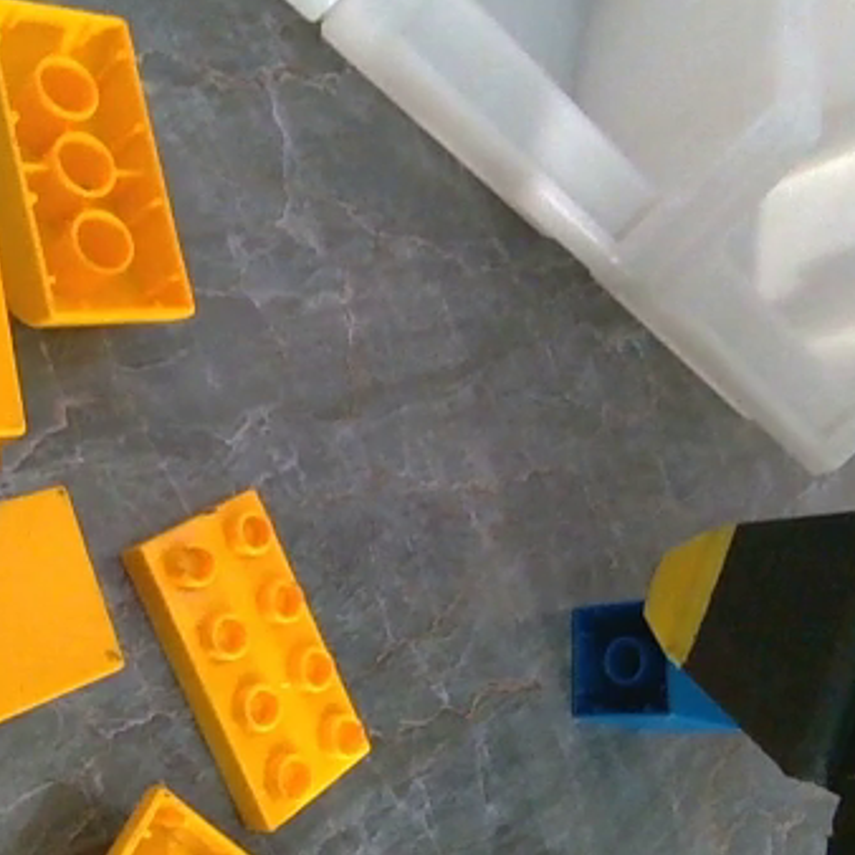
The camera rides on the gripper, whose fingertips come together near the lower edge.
In the gripper's forward direction, the gap from the tips to the yellow bricks measures 3.8 in.
For the fingers to line up with the yellow bricks, the hand should shift 0.7 in to the left.
